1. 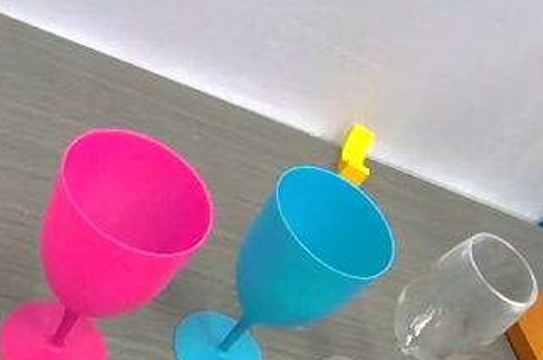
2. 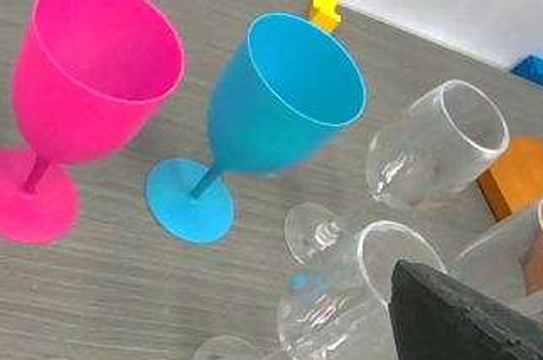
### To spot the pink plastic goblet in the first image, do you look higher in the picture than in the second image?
no

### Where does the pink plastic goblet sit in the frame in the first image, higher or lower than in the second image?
lower

